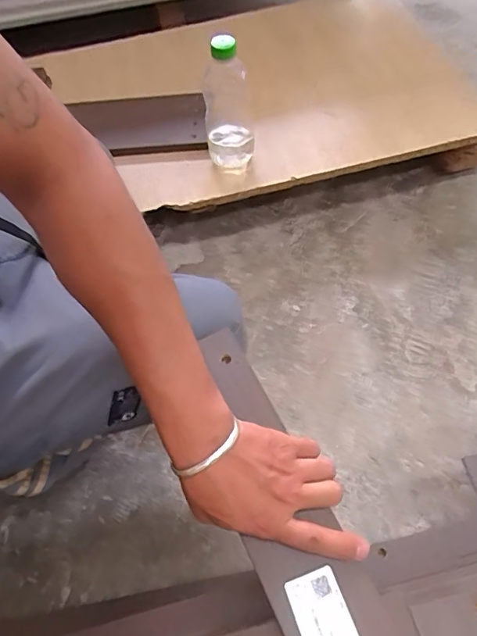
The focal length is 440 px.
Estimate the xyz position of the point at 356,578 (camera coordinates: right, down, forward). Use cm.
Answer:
(9.6, 21.3, 36.0)

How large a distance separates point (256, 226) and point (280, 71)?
46.5 cm

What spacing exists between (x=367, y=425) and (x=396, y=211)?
0.45 metres

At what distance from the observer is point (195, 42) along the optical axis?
96.6cm

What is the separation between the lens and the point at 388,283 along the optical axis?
2.672 feet

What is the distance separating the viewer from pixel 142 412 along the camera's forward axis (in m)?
0.50

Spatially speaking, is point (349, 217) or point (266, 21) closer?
point (349, 217)

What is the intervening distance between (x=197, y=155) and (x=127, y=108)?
0.25m

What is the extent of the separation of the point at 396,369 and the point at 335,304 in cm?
15.5

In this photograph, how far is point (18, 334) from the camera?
455 mm

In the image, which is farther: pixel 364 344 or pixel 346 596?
pixel 364 344

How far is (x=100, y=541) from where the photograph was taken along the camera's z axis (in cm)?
65.6

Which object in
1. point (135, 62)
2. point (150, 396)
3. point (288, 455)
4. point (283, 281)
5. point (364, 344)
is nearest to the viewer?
point (150, 396)

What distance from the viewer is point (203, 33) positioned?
954mm

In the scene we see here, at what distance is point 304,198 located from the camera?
908 mm

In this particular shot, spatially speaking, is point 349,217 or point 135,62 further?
point 135,62

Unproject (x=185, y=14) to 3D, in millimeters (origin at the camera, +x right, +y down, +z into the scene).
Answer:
(-128, -737, 1071)

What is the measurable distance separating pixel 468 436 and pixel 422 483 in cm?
10.6

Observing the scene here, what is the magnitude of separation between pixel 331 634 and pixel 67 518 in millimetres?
469

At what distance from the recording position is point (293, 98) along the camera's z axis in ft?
3.54

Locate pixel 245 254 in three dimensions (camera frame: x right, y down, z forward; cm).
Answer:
(1.5, -12.5, 86.5)

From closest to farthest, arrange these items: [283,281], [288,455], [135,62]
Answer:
[288,455] < [283,281] < [135,62]

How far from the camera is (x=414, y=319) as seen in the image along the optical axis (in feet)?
2.55
